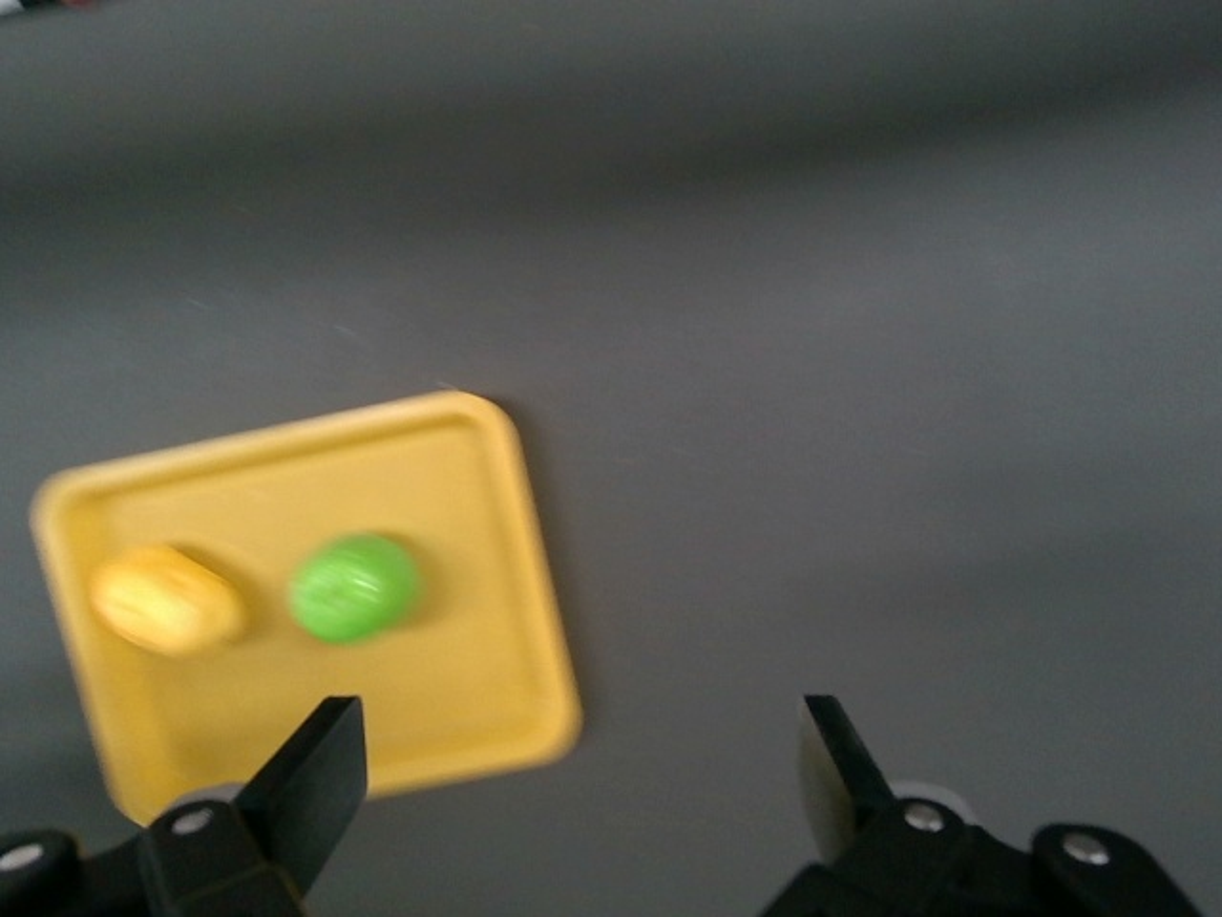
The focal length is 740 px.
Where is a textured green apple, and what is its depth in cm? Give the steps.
Pixel: (358, 587)
Endpoints: (294, 617), (410, 559)
Size in the image = √((410 - 294)² + (617 - 559)²) = 130 px
Physical size ≈ 8.4 cm
Depth = focal length · physical size / size in the image = 740 · 8.4 / 130 = 47.8 cm
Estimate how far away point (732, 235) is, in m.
0.512
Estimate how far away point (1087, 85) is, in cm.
50.7
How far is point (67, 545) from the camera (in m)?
0.508
